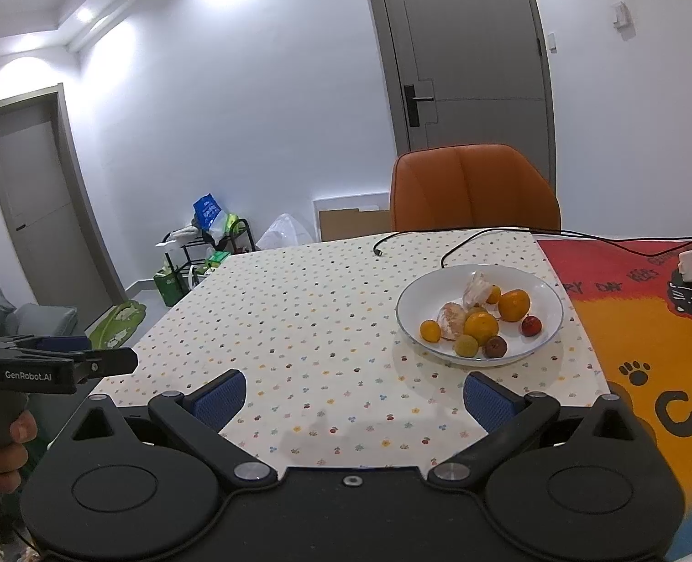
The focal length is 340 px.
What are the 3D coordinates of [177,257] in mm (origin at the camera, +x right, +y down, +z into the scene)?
(-1215, -173, 2251)

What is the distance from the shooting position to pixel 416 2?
1301 mm

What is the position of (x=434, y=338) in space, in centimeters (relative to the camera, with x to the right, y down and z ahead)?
(10.2, 6.6, 38.0)

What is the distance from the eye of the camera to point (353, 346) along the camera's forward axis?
16.52 inches

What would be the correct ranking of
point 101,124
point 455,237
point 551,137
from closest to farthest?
point 455,237
point 551,137
point 101,124

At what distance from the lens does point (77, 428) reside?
0.059 meters

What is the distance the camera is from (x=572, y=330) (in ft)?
1.139

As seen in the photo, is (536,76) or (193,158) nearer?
(536,76)

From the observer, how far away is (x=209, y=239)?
6.986 feet

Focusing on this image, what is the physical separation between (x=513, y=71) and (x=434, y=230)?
1.362 m

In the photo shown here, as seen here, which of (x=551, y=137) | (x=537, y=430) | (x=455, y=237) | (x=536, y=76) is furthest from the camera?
(x=551, y=137)

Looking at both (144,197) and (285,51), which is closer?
(285,51)

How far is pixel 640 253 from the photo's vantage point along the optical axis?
46.1cm

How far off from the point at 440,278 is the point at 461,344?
138 mm

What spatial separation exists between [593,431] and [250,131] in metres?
2.097

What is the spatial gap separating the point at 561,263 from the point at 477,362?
1.063 ft

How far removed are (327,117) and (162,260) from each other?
5.611 ft

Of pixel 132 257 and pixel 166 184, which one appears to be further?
pixel 132 257

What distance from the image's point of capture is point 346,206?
75.29 inches

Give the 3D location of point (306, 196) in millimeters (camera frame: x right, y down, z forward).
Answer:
(-230, -497, 1969)

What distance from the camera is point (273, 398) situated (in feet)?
1.184

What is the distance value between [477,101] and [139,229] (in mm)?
2533

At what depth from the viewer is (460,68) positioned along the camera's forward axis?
4.700 ft
